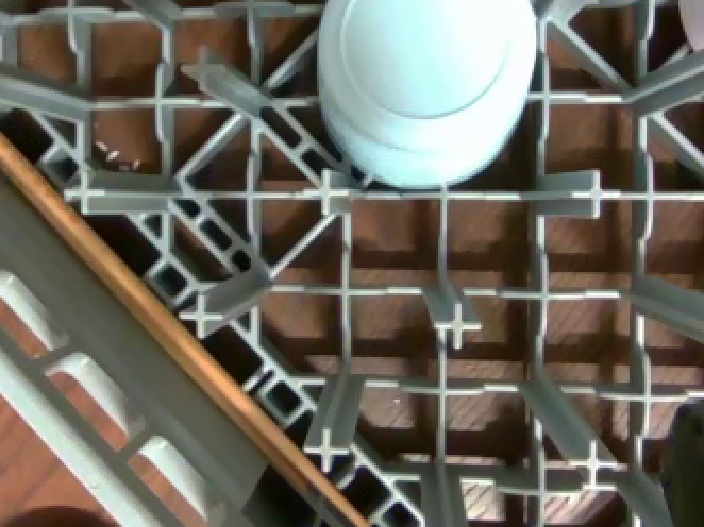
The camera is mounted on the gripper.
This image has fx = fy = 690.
Need to know the nearer one: the spot at pixel (52, 124) or the spot at pixel (203, 330).
Answer: the spot at pixel (203, 330)
Camera-to-spot at pixel (137, 215) range? Roughly is fine.
Answer: 28 centimeters
how far away is the spot at pixel (571, 319) from the camera in this shot
Roughly is fine.
Answer: 29 centimeters
From this vantage point, how far off is the spot at pixel (84, 117)? Roughly is fine.
Answer: 28 centimeters
